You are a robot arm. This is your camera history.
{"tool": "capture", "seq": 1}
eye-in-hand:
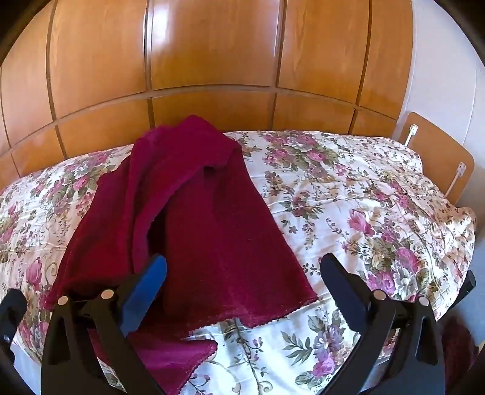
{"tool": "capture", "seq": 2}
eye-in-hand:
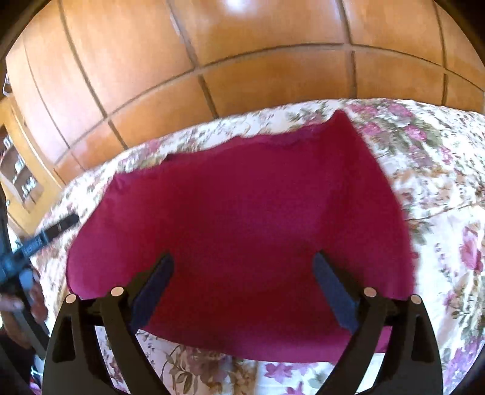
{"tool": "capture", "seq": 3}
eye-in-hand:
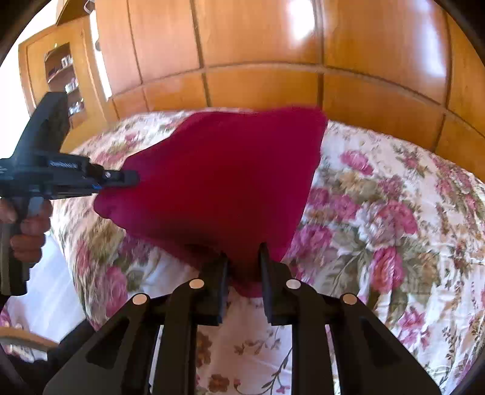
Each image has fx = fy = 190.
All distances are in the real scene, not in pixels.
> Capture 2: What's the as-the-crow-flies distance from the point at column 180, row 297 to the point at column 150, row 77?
55.1 cm
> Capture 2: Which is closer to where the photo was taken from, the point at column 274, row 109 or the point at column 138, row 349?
the point at column 138, row 349
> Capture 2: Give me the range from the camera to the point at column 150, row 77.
39.4 cm
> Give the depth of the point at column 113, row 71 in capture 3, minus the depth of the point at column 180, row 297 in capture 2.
52.6 cm
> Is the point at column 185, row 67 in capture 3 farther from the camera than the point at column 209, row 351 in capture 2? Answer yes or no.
yes
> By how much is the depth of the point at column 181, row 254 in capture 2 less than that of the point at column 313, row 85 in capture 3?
25.1 cm
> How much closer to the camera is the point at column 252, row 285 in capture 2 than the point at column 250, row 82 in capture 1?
36.2 cm
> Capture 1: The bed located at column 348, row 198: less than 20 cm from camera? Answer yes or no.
no
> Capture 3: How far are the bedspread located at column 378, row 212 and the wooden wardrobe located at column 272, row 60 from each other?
48.4 cm
